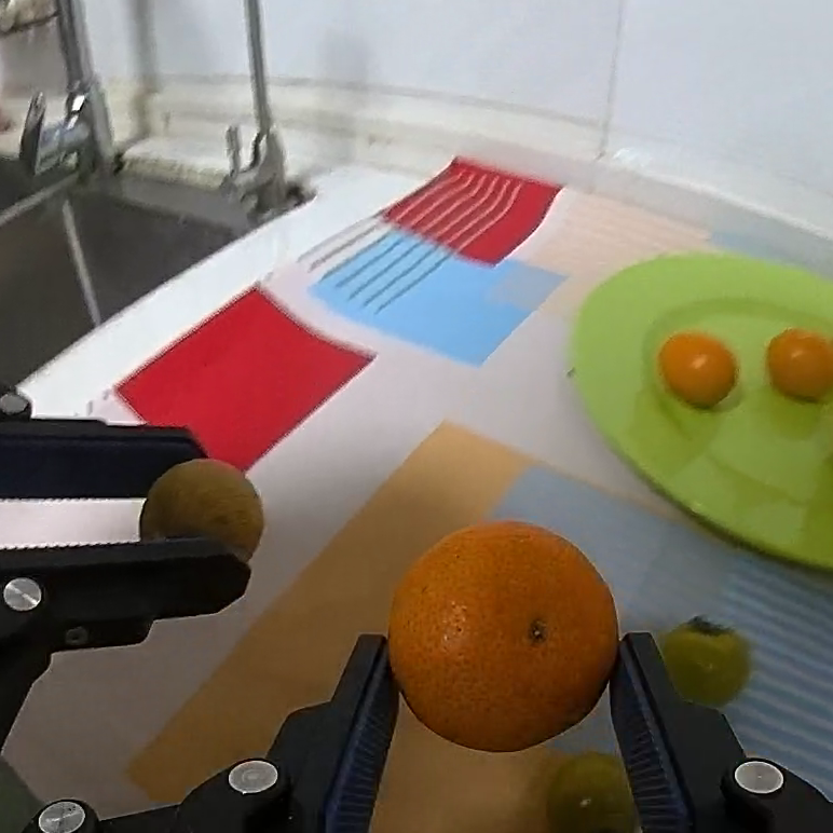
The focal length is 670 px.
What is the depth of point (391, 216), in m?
0.383
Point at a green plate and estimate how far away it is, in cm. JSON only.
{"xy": [754, 463], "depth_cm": 26.0}
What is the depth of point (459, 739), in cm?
10.4
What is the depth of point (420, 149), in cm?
44.9
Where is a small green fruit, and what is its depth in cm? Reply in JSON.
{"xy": [707, 657], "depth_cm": 17.8}
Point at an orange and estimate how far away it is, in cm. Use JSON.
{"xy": [503, 633], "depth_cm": 9.6}
